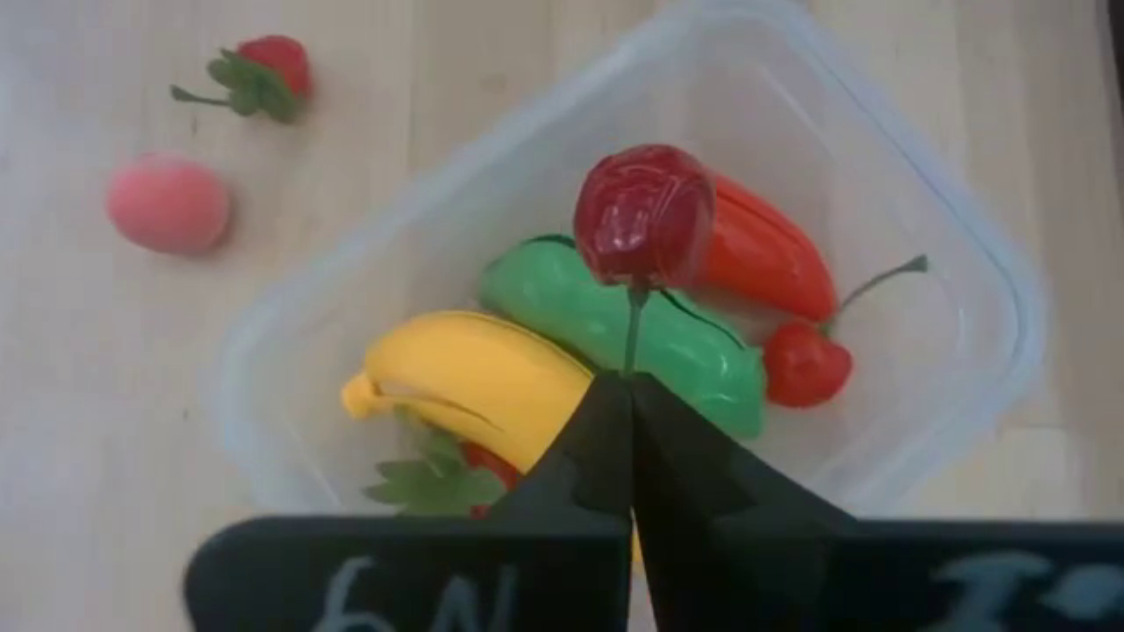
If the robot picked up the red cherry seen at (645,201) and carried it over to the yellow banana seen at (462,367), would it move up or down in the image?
down
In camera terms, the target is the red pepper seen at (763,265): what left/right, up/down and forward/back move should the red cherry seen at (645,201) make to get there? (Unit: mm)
right 43 mm, then down 4 mm, then forward 69 mm
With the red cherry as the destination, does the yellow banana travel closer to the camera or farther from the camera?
closer
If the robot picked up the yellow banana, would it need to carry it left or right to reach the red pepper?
right
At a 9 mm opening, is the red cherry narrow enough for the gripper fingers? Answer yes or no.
no
